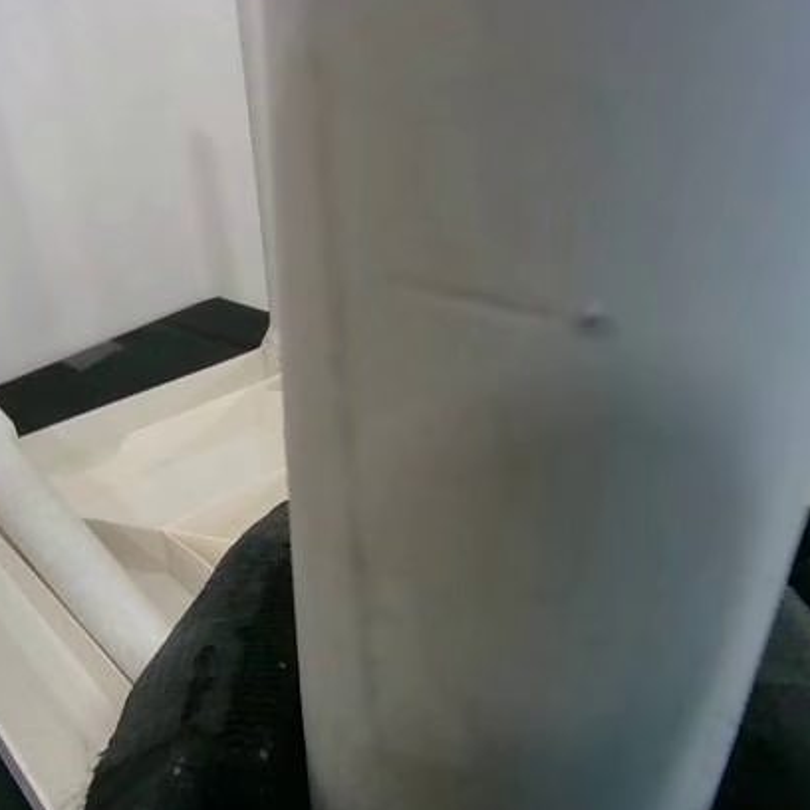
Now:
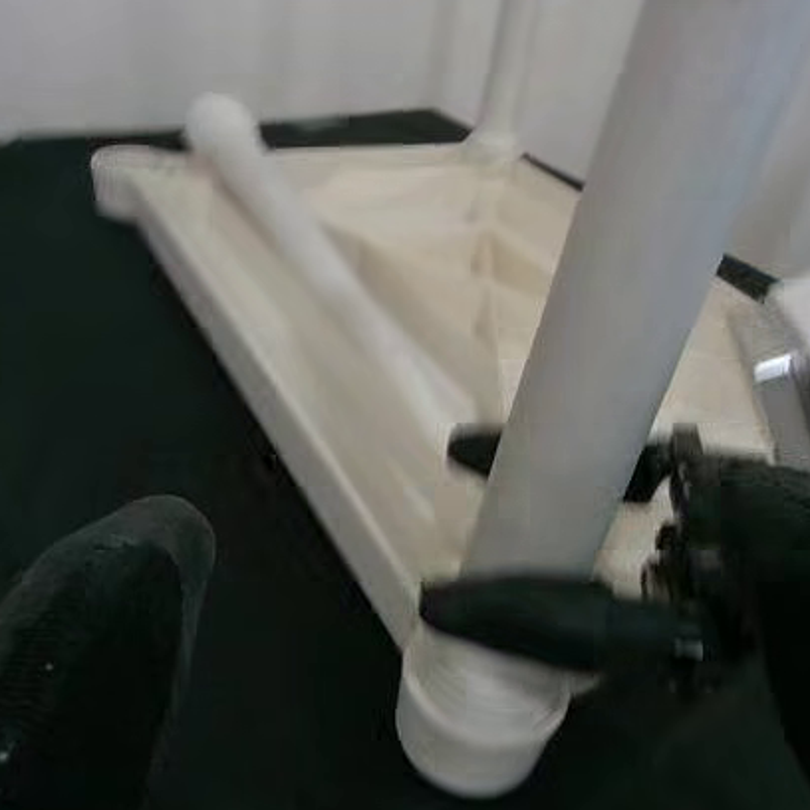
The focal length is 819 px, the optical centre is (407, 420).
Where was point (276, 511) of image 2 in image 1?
out of view
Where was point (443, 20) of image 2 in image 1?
[203, 207]
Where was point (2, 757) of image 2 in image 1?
on the gripper
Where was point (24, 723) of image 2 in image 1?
on the gripper
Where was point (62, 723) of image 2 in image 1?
on the gripper
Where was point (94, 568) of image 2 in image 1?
on the gripper
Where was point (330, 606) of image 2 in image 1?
out of view
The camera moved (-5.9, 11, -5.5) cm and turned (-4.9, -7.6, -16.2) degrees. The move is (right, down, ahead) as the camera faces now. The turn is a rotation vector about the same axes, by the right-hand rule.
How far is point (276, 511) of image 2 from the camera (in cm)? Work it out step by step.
Match in image 1: out of view, so can't triangulate
Depth ≈ 37.4 cm
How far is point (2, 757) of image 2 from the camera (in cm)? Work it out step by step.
Match in image 1: it moves with the camera, so can't triangulate
Depth ≈ 5.9 cm
